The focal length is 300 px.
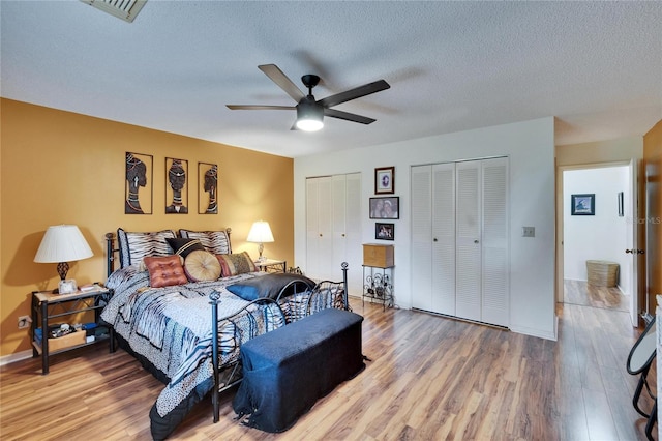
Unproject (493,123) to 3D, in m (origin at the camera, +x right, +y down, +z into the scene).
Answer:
(1.89, -1.12, 3.53)

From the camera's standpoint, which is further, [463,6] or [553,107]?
[553,107]

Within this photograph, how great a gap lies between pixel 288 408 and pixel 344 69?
2.35 metres

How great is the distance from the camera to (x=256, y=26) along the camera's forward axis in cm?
172

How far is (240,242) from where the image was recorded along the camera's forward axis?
4.69m

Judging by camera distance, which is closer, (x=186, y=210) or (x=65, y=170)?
(x=65, y=170)

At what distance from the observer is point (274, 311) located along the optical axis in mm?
2506

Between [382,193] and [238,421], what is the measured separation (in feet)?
11.2

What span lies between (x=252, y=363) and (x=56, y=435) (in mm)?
1271

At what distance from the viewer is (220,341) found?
6.79 feet

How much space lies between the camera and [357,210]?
4902 millimetres

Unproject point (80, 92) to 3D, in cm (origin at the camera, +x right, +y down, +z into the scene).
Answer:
(-215, -110, 261)

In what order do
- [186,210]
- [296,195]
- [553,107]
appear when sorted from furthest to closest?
[296,195] → [186,210] → [553,107]

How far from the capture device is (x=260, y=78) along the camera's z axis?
91.7 inches

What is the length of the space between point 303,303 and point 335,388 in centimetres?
73

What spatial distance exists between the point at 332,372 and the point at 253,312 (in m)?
0.76

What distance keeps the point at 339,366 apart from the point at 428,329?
1.66m

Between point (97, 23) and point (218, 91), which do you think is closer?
point (97, 23)

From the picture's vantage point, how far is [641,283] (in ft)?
12.3

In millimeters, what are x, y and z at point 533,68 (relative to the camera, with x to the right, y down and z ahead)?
(1465, -1098, 2201)

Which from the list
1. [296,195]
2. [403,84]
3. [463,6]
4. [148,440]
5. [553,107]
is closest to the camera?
[463,6]

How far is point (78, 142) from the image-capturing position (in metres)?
3.14

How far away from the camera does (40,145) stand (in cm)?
293
